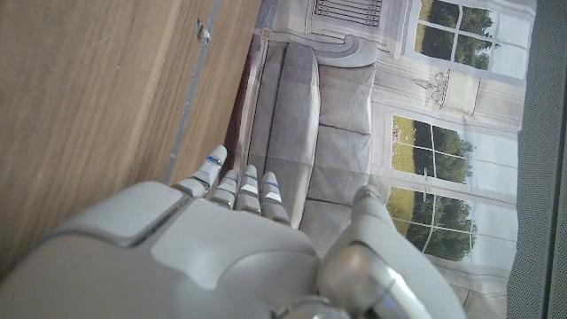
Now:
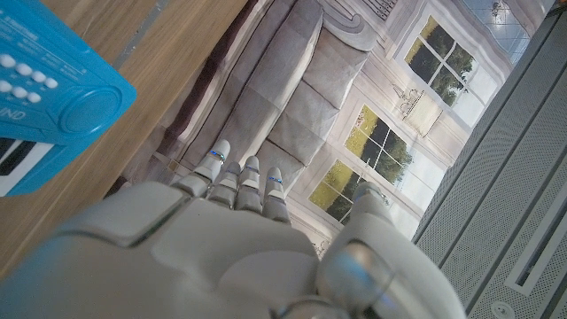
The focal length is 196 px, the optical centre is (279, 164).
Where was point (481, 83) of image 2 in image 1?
[511, 30]
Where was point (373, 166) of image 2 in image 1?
[433, 174]
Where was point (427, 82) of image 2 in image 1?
[449, 59]
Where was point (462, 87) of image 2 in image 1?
[490, 44]
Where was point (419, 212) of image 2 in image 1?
[510, 199]
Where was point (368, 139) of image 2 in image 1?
[414, 148]
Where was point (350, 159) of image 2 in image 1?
[405, 180]
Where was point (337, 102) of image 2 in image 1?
[364, 128]
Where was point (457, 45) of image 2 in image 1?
[464, 8]
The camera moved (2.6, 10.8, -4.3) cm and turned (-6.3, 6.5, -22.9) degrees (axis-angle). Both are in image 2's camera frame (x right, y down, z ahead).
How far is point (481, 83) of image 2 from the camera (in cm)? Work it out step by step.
In image 1: (511, 30)
Lens distortion: small, but non-square pixels can throw off triangulation
Estimated depth ~ 68.7 cm
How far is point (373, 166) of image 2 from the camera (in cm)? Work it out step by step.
In image 1: (433, 174)
Lens distortion: small
Without the rotation = (433, 174) rotated by (6.3, -6.5, 22.9) degrees = (388, 203)
Shift in y = 203 - 166 = 37 px
Pixels from centre = 203 - 164 = 39 px
Depth = (focal length * move down - pixels from centre * move ahead) / shift = (196 * 10.8 - 39 * (-4.3)) / 37 = (2116.8 - (-167.7)) / 37 = 2284.5 / 37 = 61.7 cm
